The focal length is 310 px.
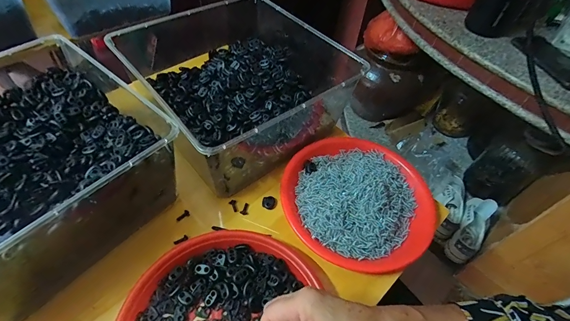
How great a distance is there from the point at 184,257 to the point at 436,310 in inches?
11.69

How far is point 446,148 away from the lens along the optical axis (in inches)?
49.45

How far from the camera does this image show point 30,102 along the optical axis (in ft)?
1.458

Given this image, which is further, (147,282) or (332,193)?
(332,193)

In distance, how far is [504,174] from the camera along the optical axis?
3.371 feet

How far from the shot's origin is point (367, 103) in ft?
4.062

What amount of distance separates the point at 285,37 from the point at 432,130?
959 mm

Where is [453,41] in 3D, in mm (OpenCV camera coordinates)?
(369, -260, 670)

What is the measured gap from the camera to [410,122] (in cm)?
129.9

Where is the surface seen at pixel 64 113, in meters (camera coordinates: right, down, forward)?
(-0.313, -0.067, 0.435)

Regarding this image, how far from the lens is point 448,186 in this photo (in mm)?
1054

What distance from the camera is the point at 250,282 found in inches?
15.04

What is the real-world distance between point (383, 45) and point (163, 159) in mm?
921

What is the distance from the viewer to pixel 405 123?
129.0 cm

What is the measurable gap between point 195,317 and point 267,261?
106mm

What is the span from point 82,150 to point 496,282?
3.361 feet

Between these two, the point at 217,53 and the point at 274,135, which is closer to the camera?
the point at 274,135

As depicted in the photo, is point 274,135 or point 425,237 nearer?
point 425,237

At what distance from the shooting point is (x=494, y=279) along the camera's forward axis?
849mm

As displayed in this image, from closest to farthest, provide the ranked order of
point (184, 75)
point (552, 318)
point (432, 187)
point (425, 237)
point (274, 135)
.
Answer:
point (552, 318) < point (425, 237) < point (274, 135) < point (184, 75) < point (432, 187)

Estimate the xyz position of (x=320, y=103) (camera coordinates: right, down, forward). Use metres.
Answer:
(0.064, -0.104, 0.564)

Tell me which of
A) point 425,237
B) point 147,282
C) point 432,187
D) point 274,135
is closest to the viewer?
point 147,282

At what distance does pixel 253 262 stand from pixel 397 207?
9.13 inches
